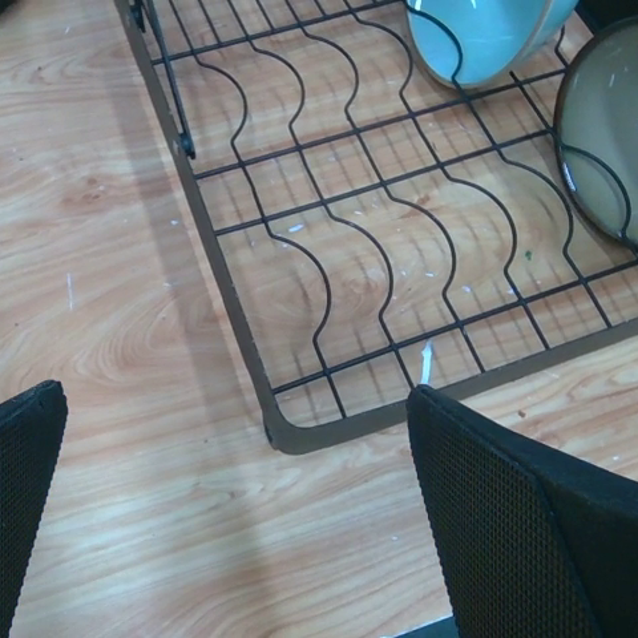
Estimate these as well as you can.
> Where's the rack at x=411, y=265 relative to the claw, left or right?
It's right for the rack at x=411, y=265.
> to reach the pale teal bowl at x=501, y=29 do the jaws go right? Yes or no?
Yes.
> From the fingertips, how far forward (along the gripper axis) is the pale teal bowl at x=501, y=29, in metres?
Still 0.271 metres.
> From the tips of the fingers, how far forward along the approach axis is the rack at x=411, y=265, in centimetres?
About 15.3 centimetres.
